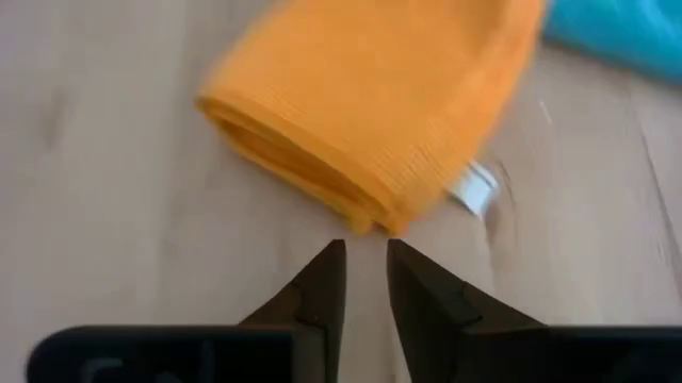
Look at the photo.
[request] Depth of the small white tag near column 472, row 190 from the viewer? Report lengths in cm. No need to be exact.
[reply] 15 cm
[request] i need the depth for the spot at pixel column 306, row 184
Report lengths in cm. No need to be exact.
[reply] 14 cm
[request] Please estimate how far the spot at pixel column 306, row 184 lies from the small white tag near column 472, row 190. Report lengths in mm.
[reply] 73 mm
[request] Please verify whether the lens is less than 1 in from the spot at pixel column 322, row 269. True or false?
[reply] false
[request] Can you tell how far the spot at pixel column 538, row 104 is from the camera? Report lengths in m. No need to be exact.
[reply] 0.17 m
